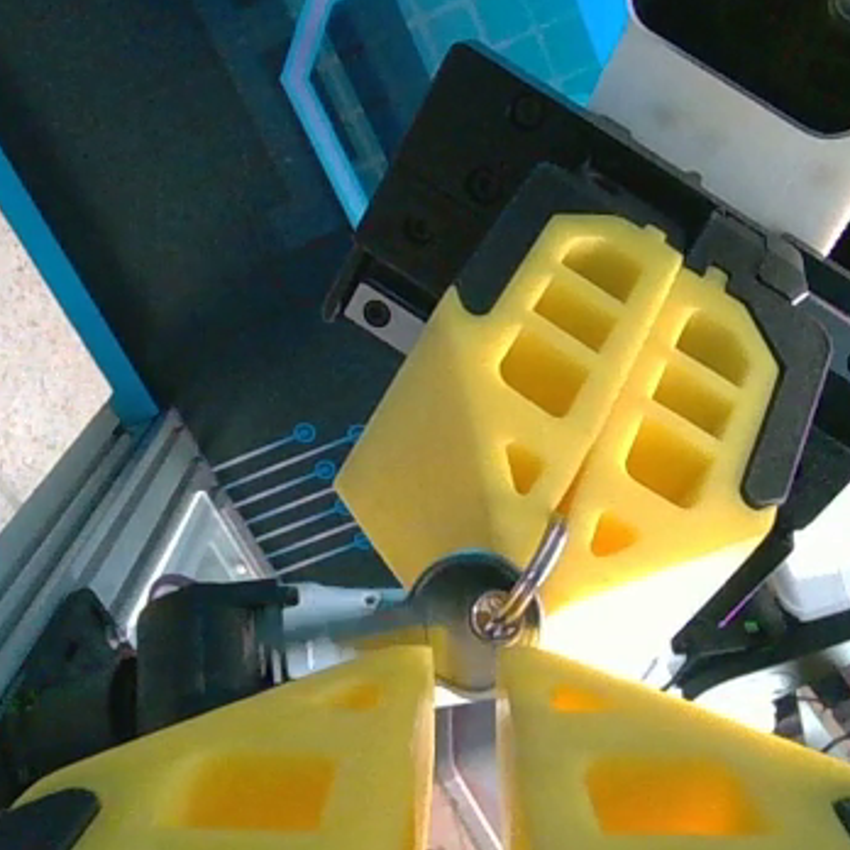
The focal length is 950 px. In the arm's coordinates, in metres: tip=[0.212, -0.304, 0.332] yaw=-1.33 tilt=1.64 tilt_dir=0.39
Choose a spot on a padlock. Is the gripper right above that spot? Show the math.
Padlock: pixel (457, 606)
Spot straight below the gripper: left of the picture
Error right in the picture ≈ -0.002 m
Error up in the picture ≈ 0.012 m
Picture right, in the arm's axes = (cos(yaw), sin(yaw)) = (cos(-1.33), sin(-1.33)) = (0.238, -0.971)
Picture up, in the arm's axes = (-sin(yaw), cos(yaw)) = (0.971, 0.238)
Move = error right × picture right + error up × picture up = -0.002 × (0.238, -0.971) + 0.012 × (0.971, 0.238) = (0.011, 0.005) m
Target = tip + move = (0.212, -0.304) + (0.011, 0.005) = (0.223, -0.299) m
Length of the move = √(0.011² + 0.005²) = 0.012 m
Lined up (within 0.02 m)? 0.012 < 0.02, so yes
